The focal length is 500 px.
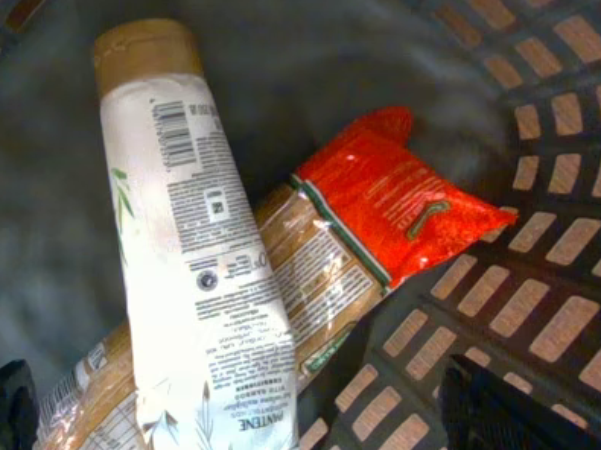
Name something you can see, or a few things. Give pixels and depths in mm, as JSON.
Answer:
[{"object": "white tube", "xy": [187, 242], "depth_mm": 194}]

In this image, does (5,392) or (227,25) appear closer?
(5,392)

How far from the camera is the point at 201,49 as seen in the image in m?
0.244

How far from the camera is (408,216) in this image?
0.217m

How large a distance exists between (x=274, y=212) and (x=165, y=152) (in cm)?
5.8

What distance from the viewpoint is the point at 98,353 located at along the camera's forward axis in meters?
0.228

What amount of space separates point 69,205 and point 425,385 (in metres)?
0.187

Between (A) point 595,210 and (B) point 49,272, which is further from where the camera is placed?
(B) point 49,272

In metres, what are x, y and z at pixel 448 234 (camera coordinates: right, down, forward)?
(0.064, 0.004, 0.225)

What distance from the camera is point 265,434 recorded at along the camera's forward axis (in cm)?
19.8

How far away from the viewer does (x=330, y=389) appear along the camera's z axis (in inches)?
10.17

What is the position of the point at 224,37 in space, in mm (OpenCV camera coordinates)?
(-39, -96, 246)

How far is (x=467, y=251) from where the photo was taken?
0.254 m

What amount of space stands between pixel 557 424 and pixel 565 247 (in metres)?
0.151

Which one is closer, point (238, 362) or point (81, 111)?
point (238, 362)

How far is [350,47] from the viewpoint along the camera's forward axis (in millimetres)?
256

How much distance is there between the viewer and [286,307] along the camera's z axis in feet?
0.726

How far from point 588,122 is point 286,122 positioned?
0.431 ft
